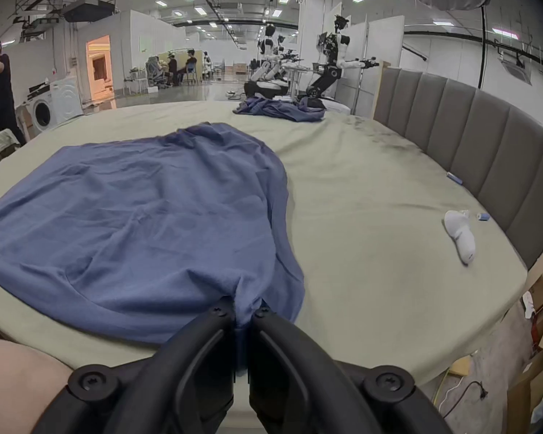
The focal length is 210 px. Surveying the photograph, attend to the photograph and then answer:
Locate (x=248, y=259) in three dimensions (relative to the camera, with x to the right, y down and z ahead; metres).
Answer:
(-0.021, 0.041, 0.193)

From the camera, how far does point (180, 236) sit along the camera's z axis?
8.42 inches

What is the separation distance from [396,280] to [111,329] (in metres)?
0.301

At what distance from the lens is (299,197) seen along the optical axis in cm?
31.7

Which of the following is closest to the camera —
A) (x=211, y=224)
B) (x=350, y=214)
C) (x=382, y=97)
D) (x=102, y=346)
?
(x=102, y=346)

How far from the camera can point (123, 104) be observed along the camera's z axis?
348.6 centimetres

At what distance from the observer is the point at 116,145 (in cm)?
40.4

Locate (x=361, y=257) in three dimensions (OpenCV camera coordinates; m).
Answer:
(0.113, 0.049, 0.241)

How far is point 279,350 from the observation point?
0.068 meters

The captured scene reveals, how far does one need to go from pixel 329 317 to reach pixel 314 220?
135 mm

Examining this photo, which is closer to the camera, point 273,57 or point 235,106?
point 235,106

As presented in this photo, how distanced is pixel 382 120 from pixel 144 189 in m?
1.203

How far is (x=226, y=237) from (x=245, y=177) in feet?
0.392

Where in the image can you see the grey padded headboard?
(482, 139)

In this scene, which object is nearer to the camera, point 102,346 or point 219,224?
point 102,346

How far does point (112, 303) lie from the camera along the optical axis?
5.17 inches

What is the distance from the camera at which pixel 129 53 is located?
13.451 ft

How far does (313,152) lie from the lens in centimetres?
47.5
